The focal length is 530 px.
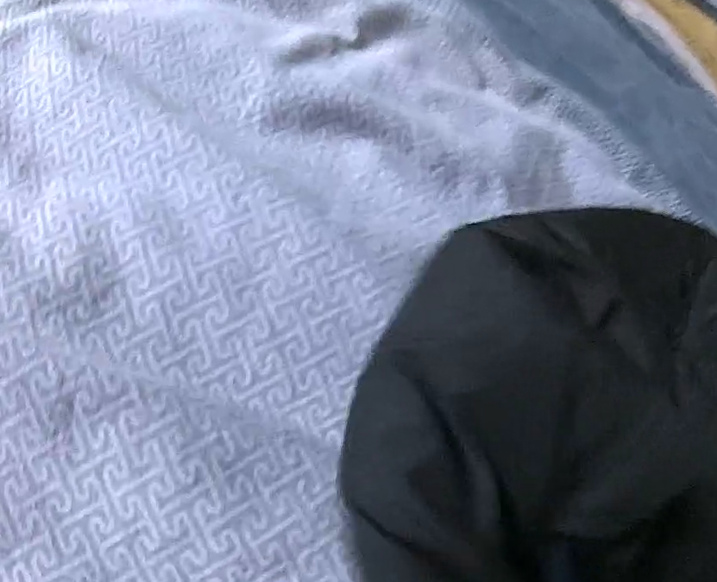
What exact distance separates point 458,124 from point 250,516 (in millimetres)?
173

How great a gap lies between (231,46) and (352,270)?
0.104m

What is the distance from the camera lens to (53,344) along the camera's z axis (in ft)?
0.377

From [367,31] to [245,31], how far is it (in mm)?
58

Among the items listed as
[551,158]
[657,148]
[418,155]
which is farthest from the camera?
[657,148]

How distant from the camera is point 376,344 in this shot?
15.3 cm

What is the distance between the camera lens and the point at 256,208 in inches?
6.16

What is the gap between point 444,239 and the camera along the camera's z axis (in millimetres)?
181

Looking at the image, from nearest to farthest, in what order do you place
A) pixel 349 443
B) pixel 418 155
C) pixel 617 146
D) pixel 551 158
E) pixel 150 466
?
pixel 150 466
pixel 349 443
pixel 418 155
pixel 551 158
pixel 617 146

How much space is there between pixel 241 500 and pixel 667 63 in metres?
0.566

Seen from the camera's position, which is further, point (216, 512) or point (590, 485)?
point (590, 485)

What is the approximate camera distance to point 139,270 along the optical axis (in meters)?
0.133

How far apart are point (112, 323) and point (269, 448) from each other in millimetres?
51

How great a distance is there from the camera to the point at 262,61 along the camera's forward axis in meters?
0.186

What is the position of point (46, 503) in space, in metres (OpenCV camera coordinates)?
(-0.073, 0.041, 0.098)

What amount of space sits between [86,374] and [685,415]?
0.630 feet

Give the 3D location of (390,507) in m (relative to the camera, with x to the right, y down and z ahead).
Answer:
(0.007, 0.054, 0.125)

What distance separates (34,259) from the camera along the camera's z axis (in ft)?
0.399

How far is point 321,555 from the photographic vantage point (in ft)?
0.389

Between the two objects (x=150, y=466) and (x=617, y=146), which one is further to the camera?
(x=617, y=146)

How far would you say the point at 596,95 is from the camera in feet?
1.002

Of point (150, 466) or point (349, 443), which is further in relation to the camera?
point (349, 443)

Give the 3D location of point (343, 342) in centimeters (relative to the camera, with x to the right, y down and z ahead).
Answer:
(-0.4, 1.4, 14.9)
